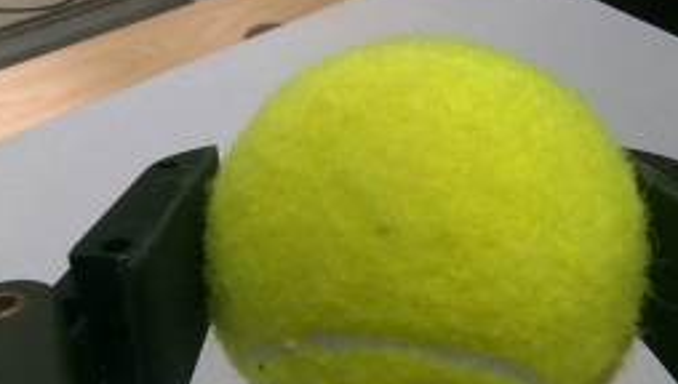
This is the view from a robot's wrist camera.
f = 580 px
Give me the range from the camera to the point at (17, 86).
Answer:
~41.3cm
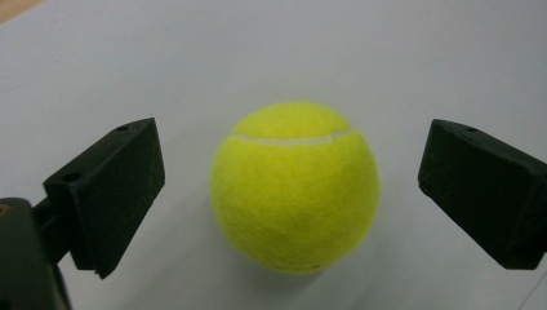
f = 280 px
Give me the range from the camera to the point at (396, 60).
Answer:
~17.2cm
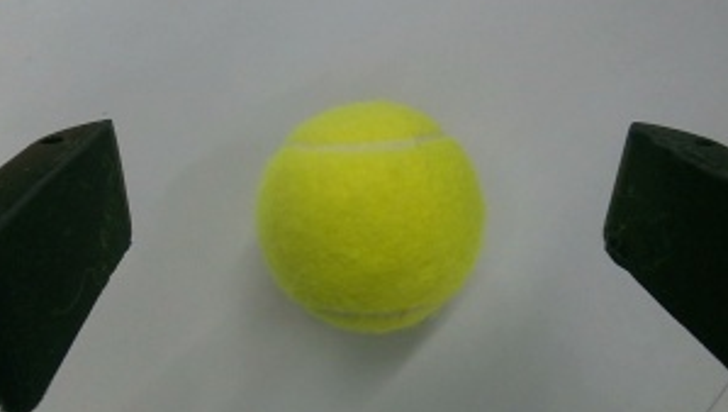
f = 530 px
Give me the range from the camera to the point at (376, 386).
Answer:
~17.4cm
